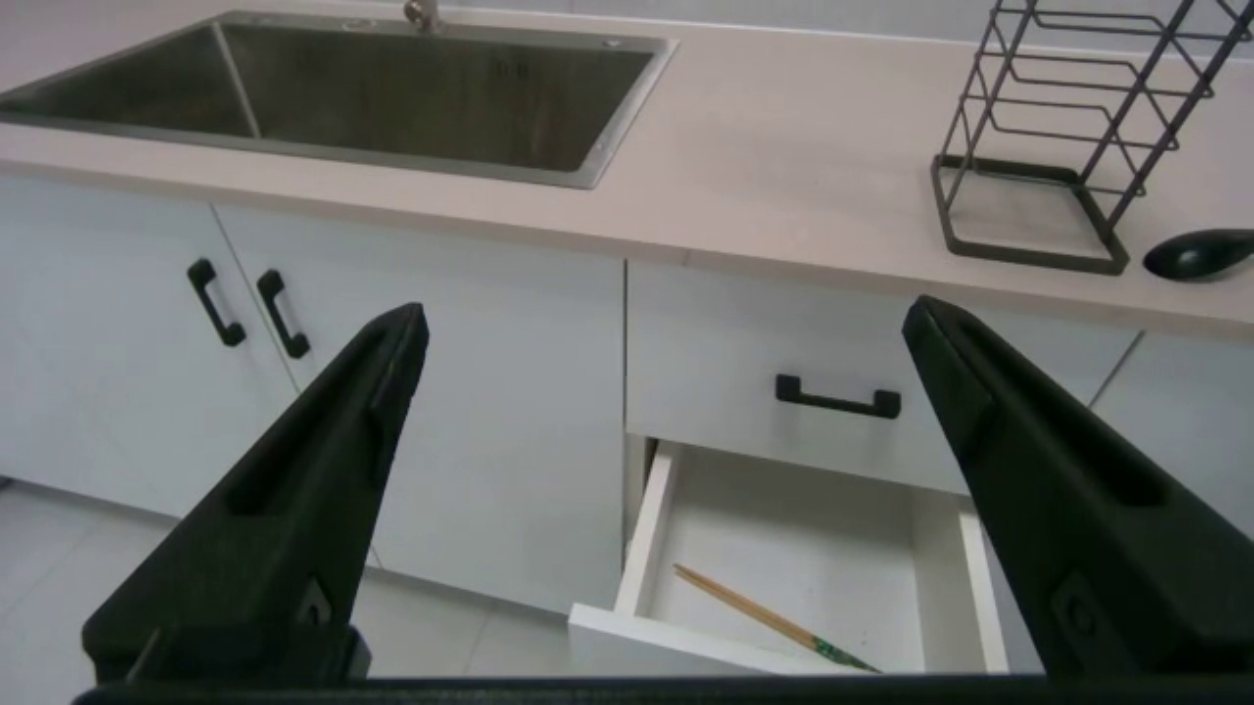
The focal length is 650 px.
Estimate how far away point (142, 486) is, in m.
0.995
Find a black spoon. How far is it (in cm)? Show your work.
Position in the image: (1200, 249)
Edge pixels: (1195, 231), (1202, 279)
Apparent span = sqrt((1202 - 1195)^2 + (279 - 231)^2) = 49 px
Physical span: about 3.5 cm
Distance = focal length * physical span / apparent span = 650 * 3.5 / 49 = 46.4 cm
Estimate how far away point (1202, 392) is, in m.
0.480
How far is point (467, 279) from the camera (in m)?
0.565
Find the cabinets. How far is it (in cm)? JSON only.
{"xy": [451, 392], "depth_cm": 67.2}
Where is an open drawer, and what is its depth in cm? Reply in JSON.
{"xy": [649, 529], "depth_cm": 62.1}
